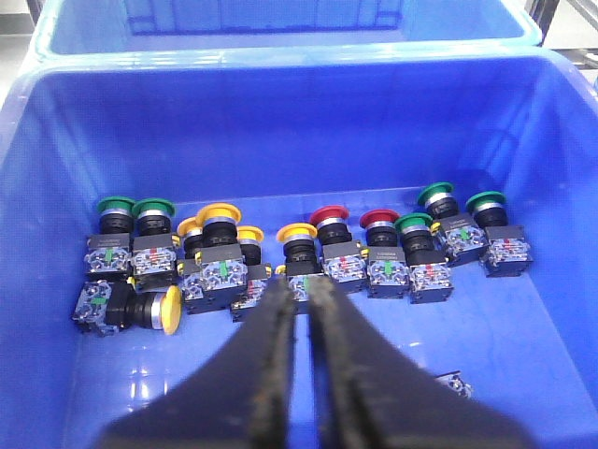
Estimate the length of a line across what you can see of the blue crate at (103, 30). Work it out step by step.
Physical size: about 42.1 cm
Edge pixels: (36, 31), (539, 31)
Size in the image = 539 - 36 = 503 px
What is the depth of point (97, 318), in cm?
35.4
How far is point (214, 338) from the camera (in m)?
0.380
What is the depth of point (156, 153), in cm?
40.5
